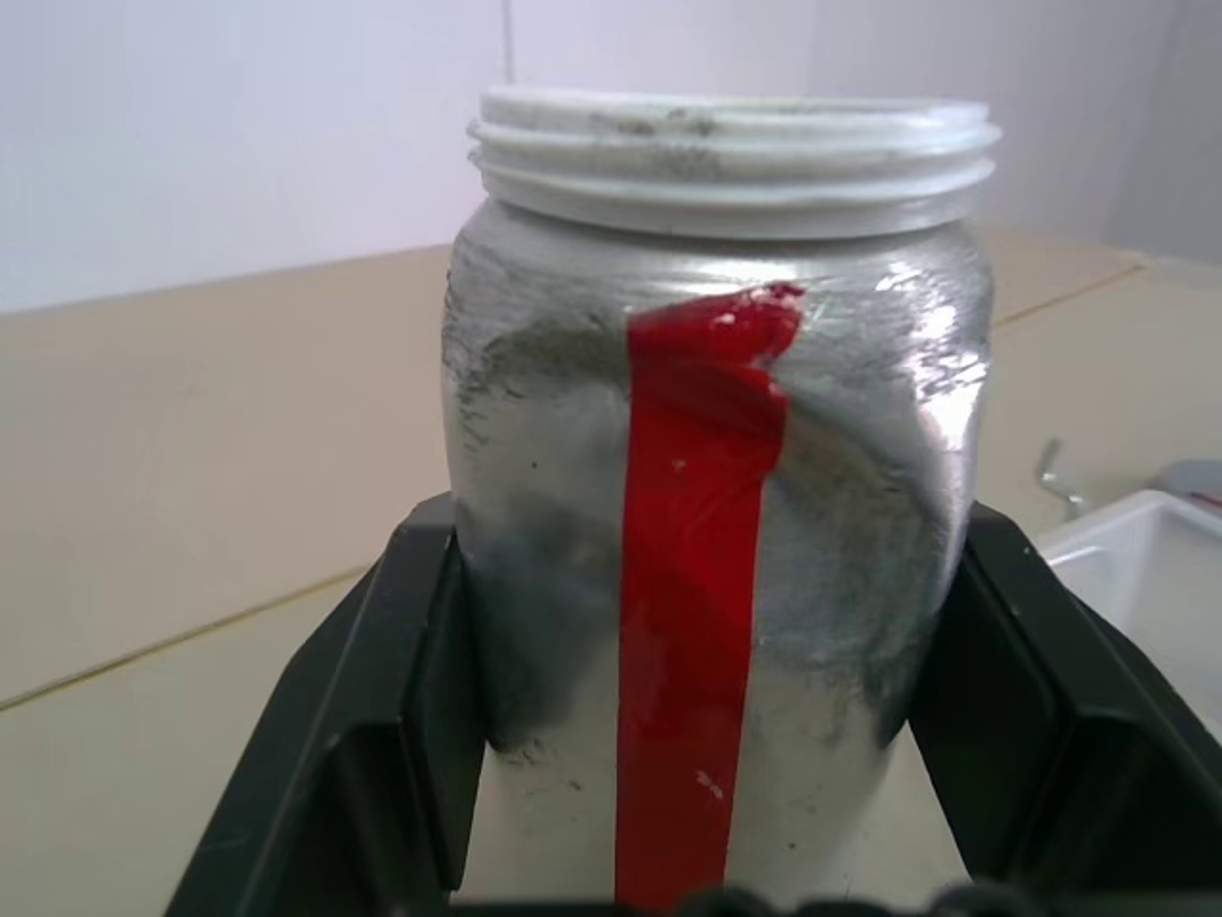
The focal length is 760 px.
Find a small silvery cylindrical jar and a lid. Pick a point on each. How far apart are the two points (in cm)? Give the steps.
Small silvery cylindrical jar: pixel (732, 581), depth ≈ 6.0 cm
Lid: pixel (652, 163), depth ≈ 5.5 cm
Difference in the image plane ≈ 3.2 cm
Depth difference = 6.0 - 5.5 = 0.5 cm
Straight-line distance = √(difference in the image plane² + depth difference²) = √(3.2² + 0.5²) = 3.2 cm
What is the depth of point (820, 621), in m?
0.06
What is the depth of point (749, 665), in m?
0.06
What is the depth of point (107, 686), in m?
0.20
